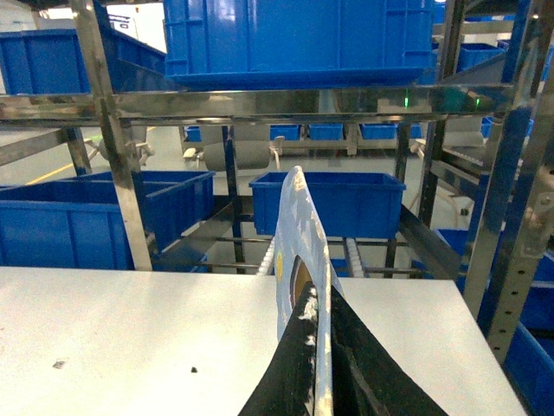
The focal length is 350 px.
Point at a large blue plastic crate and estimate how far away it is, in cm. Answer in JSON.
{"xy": [234, 43], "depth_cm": 53.7}
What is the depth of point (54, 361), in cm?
51.9
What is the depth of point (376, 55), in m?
0.520
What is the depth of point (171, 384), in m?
0.476
